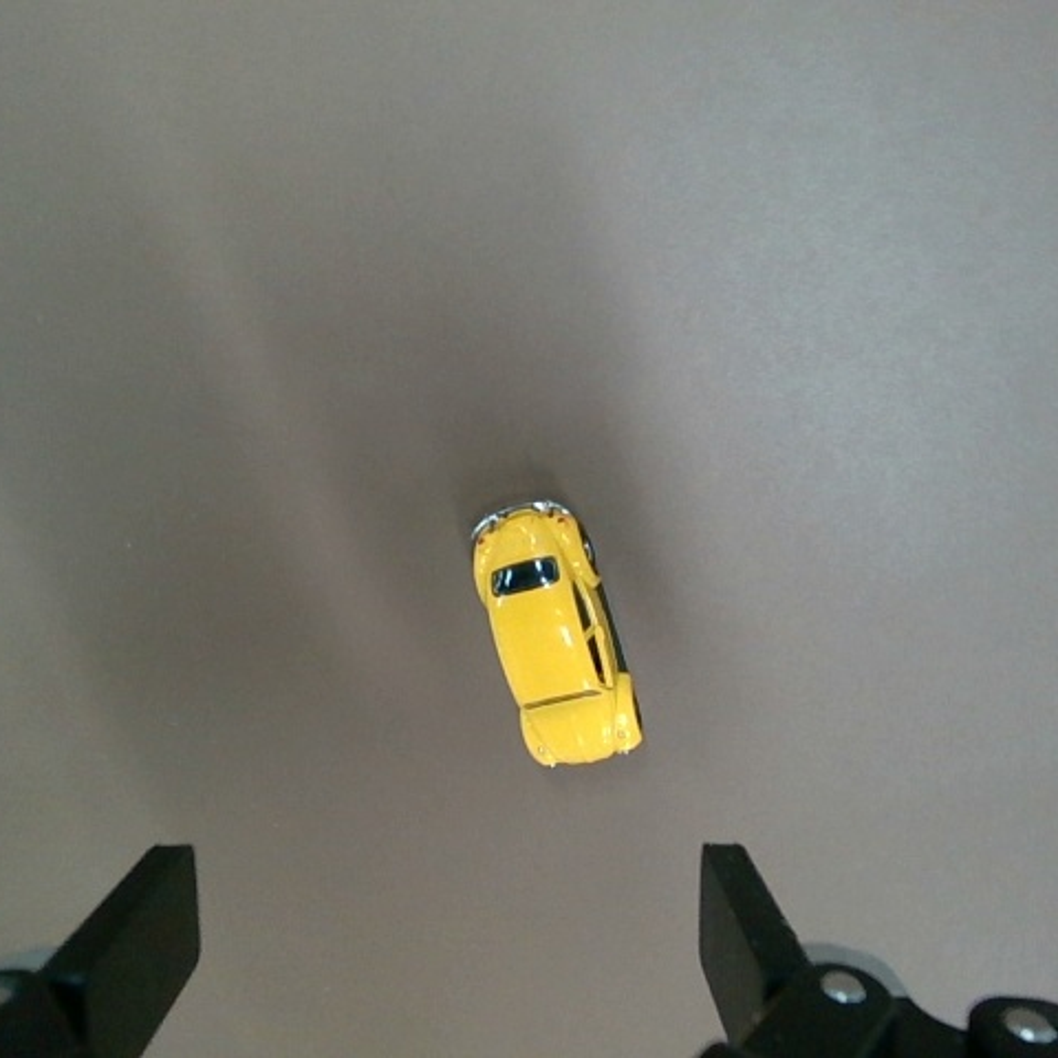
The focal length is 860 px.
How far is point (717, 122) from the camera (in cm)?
29.4
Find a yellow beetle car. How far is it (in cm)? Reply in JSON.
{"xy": [534, 563], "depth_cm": 31.7}
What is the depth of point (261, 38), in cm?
31.5
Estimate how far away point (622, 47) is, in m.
0.293
